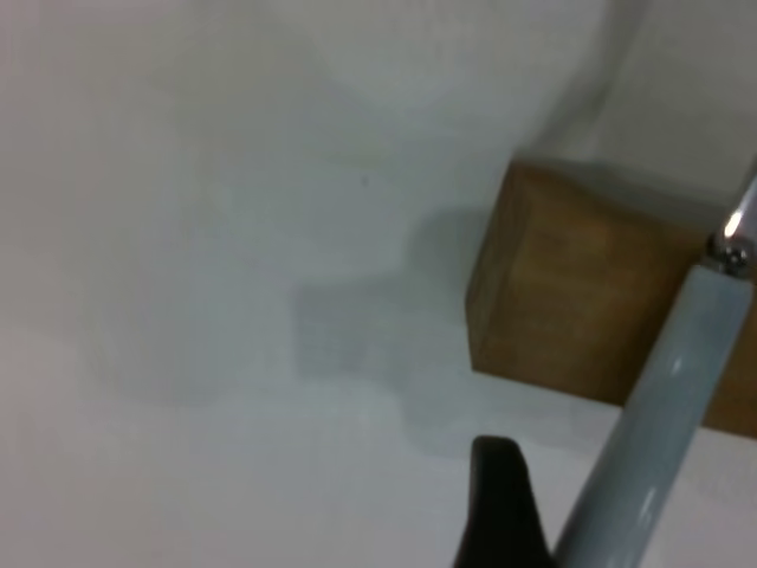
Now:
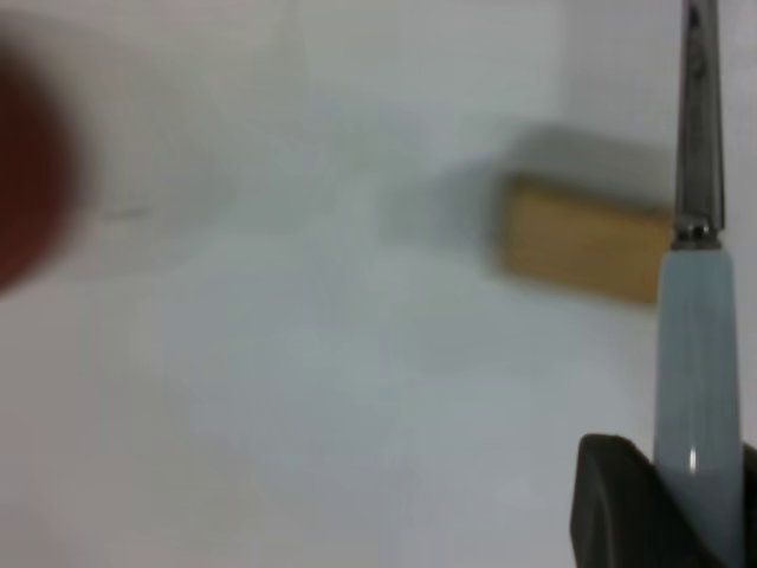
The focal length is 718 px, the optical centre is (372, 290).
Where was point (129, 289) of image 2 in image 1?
out of view
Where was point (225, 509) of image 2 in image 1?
out of view
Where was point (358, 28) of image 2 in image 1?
out of view
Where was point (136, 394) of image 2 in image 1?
out of view
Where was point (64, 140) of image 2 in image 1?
out of view
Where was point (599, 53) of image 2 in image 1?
out of view
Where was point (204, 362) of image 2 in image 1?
out of view
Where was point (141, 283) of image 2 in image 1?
out of view
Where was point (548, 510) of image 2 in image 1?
out of view
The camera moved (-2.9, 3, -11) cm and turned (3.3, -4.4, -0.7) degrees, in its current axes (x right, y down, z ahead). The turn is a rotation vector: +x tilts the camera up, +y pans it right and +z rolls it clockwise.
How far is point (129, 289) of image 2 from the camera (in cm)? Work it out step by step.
Match in image 1: out of view, so can't triangulate
Depth: about 29.9 cm
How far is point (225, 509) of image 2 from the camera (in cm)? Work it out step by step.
Match in image 1: out of view, so can't triangulate
Depth: about 34.1 cm
